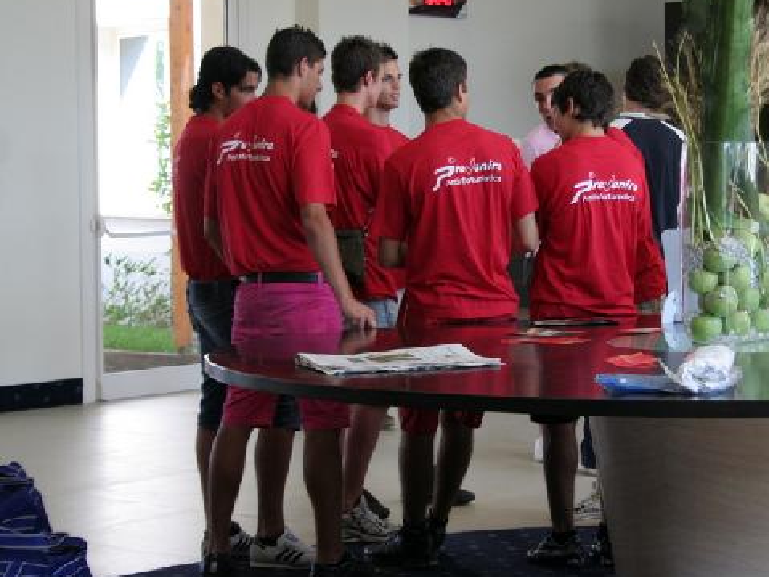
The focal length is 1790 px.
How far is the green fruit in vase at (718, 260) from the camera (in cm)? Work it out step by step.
Opposite edges: (702, 261), (738, 261)
True span ~ 8.2 cm
Span in the image = 738 - 702 = 36 px
Depth = focal length * true span / span in the image = 1790 * 8.2 / 36 = 407.7 cm
